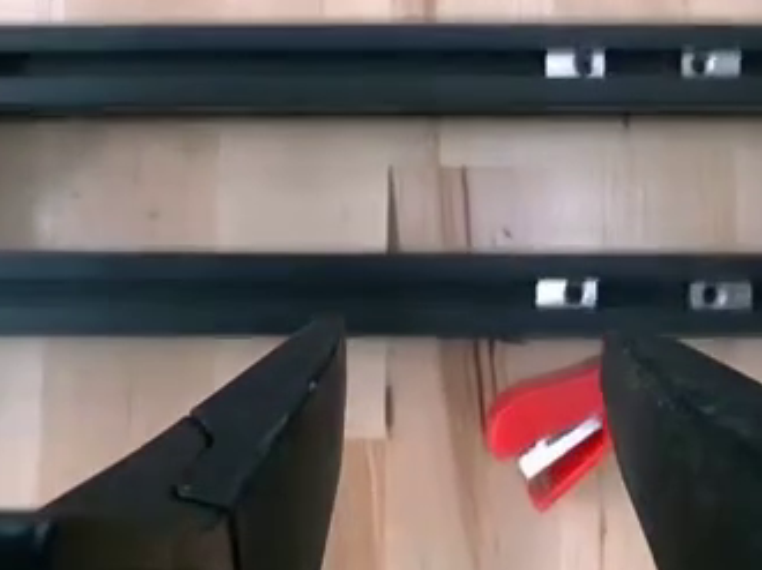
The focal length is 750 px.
From the wrist cam's point of view, where is the small red staple remover at <548, 435> relative to the gripper's aim, horizontally and vertically?
A. 1 inch to the right; 2 inches down
B. 1 inch to the right; 2 inches up
C. 1 inch to the left; 2 inches down
D. 1 inch to the left; 2 inches up
A. 1 inch to the right; 2 inches down
fingertips to the small red staple remover at <548, 435>, forward component along the tool axis only? Roughly is fine.
2 inches.
